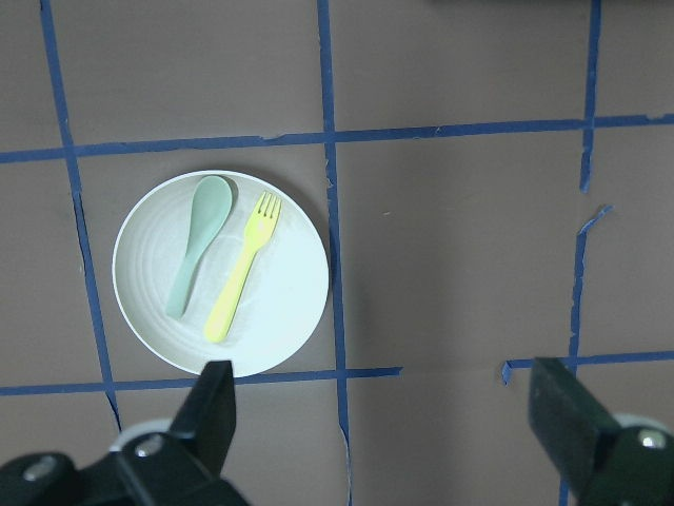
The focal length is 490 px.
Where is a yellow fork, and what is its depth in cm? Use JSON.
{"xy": [263, 220], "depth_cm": 45.8}
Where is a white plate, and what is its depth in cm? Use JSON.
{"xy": [281, 305], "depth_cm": 48.5}
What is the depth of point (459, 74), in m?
0.440
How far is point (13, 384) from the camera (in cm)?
50.2
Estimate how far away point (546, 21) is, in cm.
43.1
